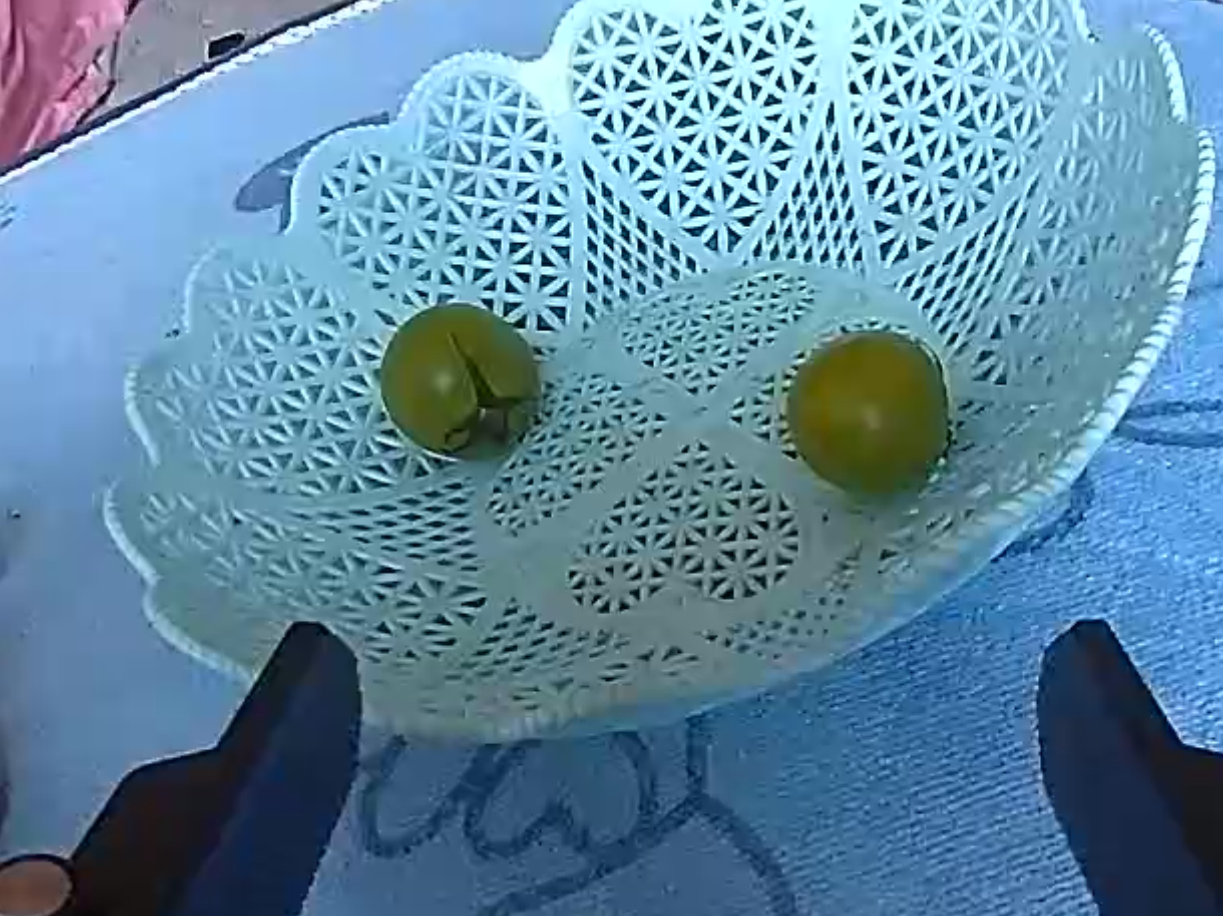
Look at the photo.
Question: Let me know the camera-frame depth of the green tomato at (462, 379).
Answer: 25.5 cm

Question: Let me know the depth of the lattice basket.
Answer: 30.4 cm

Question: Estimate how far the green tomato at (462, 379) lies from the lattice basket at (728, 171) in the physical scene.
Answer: 9.0 cm

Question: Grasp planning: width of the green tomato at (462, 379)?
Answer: 3.5 cm

